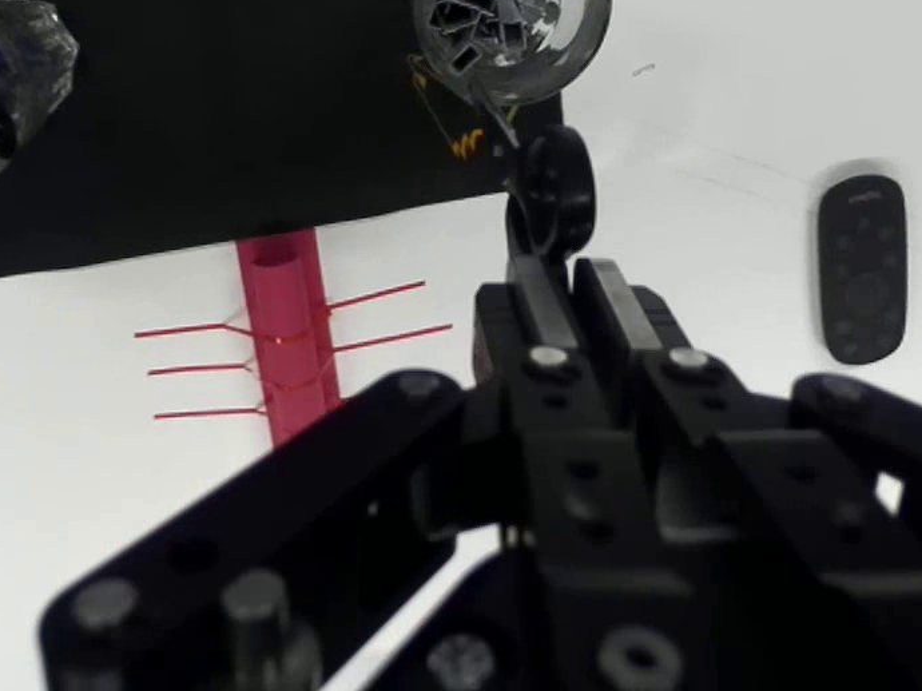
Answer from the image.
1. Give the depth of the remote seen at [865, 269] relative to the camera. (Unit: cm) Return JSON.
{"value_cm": 56.6}
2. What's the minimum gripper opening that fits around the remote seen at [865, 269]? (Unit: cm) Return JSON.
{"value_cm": 5.4}
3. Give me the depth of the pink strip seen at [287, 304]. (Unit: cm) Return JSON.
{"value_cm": 51.9}
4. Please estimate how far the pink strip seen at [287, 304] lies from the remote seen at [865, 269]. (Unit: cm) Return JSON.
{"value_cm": 33.5}
